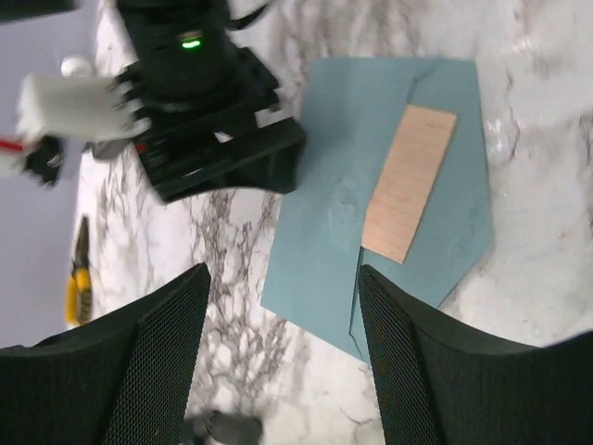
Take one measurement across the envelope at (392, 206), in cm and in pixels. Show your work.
Physical size ≈ 14.6 cm
Edge pixels: (299, 187), (491, 227)
Size in the image = √((491 − 299)² + (227 − 187)²) = 196 px
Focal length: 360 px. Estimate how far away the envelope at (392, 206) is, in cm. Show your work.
Distance = focal length × physical size ÷ size in the image = 360 × 14.6 ÷ 196 = 26.8 cm
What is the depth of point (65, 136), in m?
0.202
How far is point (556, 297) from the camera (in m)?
0.205
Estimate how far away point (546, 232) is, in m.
0.209
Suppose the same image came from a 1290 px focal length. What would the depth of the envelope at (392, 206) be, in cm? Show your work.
Distance = focal length × physical size ÷ size in the image = 1290 × 14.6 ÷ 196 = 96.1 cm
